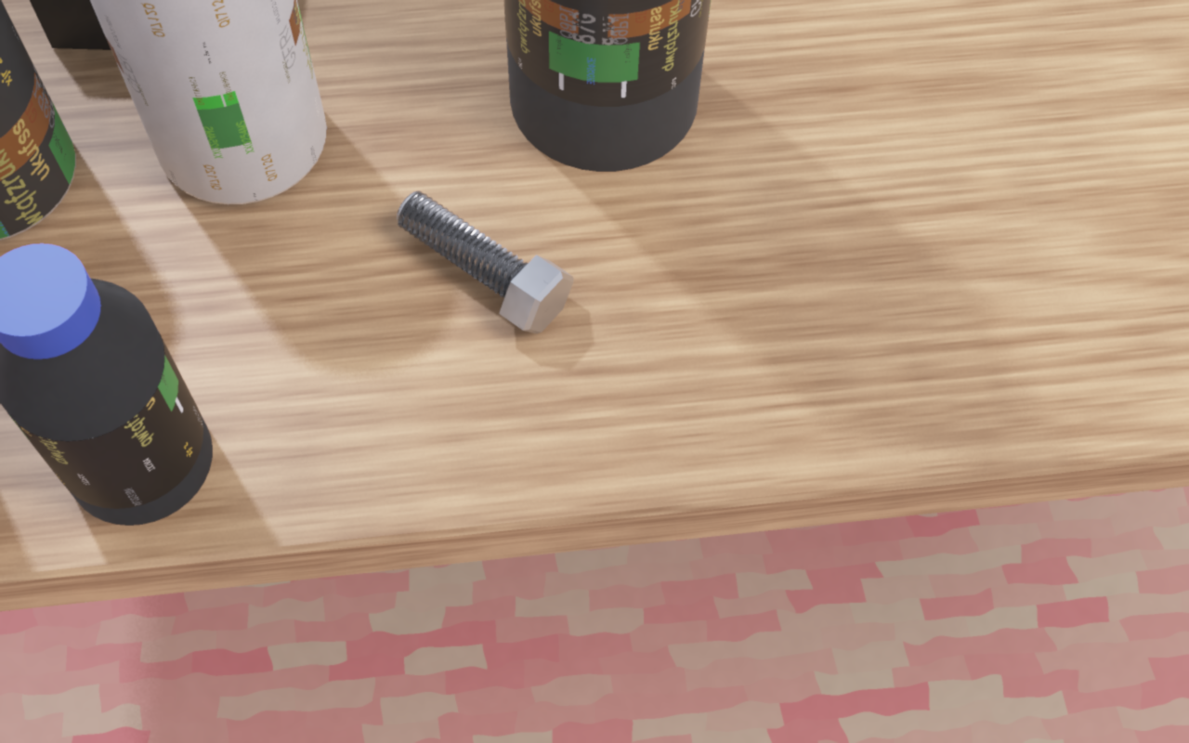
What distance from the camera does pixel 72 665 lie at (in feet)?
4.146

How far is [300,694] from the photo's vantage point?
4.116 ft

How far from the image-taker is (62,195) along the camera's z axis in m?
0.538

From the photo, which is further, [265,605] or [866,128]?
[265,605]

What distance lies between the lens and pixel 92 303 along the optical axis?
1.311ft

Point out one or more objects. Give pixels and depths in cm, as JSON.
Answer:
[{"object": "bolt", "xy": [489, 263], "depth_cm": 51.1}]

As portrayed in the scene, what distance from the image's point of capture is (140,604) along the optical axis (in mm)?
1291

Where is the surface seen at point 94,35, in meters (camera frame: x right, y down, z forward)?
(-0.201, -0.135, 0.571)

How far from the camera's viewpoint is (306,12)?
1.936 feet

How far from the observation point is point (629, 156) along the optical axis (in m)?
0.547

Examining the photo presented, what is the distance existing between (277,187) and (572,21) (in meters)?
0.135

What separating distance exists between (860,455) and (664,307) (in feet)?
0.295

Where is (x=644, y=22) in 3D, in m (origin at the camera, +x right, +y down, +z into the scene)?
(0.017, -0.118, 0.482)

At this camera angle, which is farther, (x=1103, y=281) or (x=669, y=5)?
(x=1103, y=281)

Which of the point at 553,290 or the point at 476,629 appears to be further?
the point at 476,629

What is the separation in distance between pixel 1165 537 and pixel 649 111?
0.994 metres

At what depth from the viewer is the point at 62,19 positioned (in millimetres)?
563

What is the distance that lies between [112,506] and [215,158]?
0.132m
